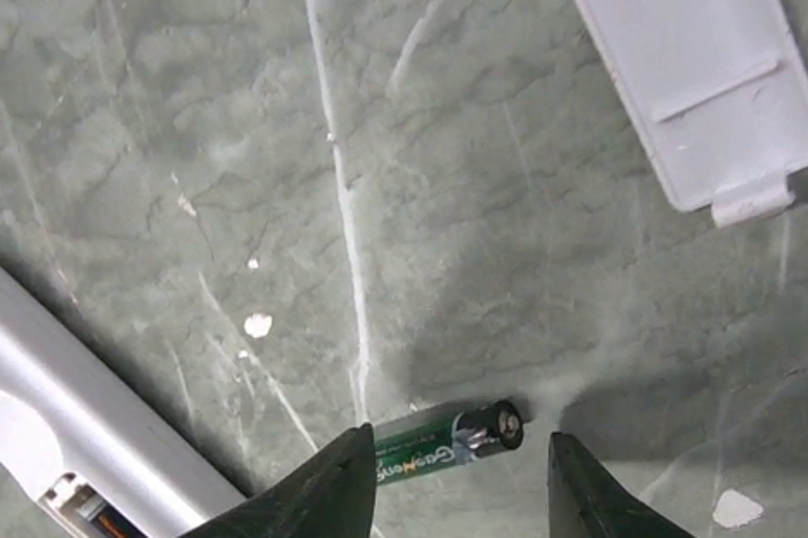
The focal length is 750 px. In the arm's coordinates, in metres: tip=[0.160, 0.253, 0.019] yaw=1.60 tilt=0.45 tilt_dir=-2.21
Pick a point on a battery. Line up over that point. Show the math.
Battery: at (440, 440)
Where the gripper would land: (459, 444)
Error right in the image ≈ -0.004 m
Error up in the image ≈ -0.001 m
Image right, in the arm's axes = (cos(yaw), sin(yaw)) = (cos(1.60), sin(1.60)) = (-0.029, 1.000)
Image up, in the arm's axes = (-sin(yaw), cos(yaw)) = (-1.000, -0.029)
Move = error right × image right + error up × image up = -0.004 × (-0.029, 1.000) + (-0.001) × (-1.000, -0.029) = (0.001, -0.004) m
Target = tip + move = (0.160, 0.253) + (0.001, -0.004) = (0.161, 0.249) m
Length of the move = √(0.001² + (-0.004)²) = 0.004 m
Lined up before moving (within 0.02 m)? 0.004 < 0.02, so yes
